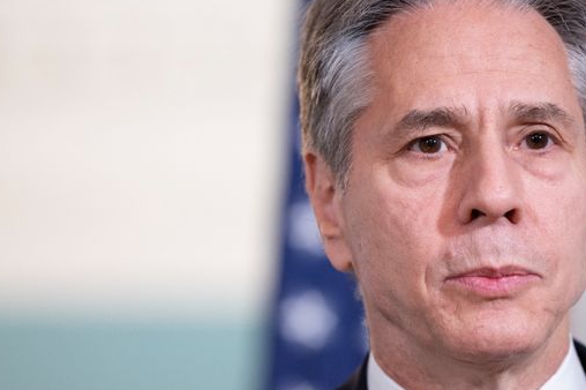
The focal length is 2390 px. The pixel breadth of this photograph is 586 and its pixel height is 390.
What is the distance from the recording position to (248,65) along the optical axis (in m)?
8.74

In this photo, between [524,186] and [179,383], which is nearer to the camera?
[524,186]

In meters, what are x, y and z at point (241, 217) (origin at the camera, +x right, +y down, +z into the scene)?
(-0.18, 0.08, 8.59)

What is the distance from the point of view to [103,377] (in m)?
8.43

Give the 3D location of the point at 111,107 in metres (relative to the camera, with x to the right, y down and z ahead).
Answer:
(-0.65, -0.31, 8.59)

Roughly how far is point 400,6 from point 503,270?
66cm

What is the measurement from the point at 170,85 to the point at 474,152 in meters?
4.84

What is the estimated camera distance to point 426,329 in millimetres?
3903

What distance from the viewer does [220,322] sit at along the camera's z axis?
8.51 metres

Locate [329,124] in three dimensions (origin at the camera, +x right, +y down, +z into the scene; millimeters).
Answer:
(67, -130, 4381)

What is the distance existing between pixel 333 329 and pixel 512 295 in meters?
3.81

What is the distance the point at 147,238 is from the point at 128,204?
0.45 feet

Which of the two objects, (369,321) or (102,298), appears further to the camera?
(102,298)

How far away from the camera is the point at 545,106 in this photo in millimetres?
3990

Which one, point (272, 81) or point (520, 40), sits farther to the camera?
point (272, 81)

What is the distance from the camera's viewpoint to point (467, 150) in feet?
12.9

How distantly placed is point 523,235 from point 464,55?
381 mm

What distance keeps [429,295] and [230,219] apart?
4754 mm

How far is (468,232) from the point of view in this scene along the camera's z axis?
3.78 m

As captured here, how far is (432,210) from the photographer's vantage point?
153 inches

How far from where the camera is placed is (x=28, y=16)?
871cm
